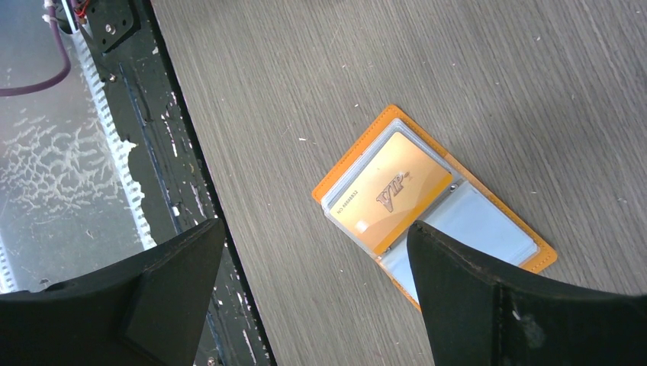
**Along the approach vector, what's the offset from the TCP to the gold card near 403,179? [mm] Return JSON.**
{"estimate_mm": 80}

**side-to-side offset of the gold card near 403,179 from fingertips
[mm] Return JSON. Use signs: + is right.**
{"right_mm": 66}

